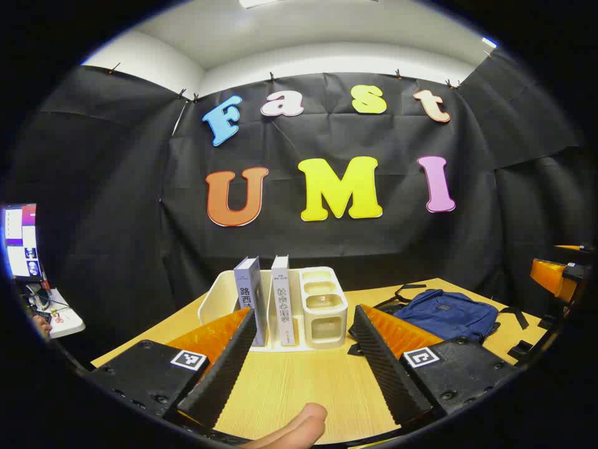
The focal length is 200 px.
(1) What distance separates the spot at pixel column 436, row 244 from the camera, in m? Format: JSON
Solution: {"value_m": 0.721}
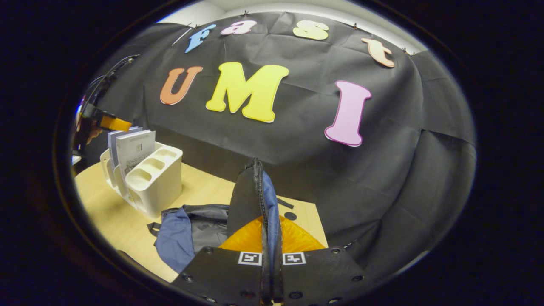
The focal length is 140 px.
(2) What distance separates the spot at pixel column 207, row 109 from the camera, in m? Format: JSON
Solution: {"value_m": 0.574}
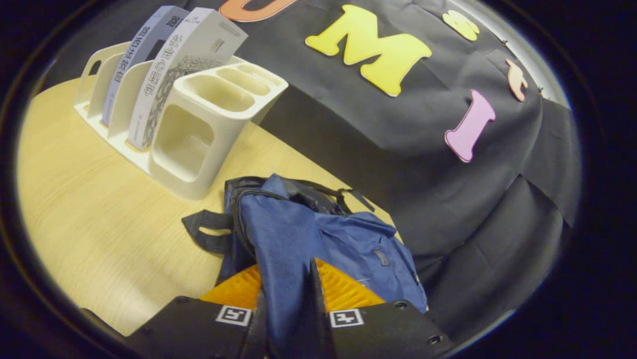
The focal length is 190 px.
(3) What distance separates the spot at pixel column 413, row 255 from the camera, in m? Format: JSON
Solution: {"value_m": 0.747}
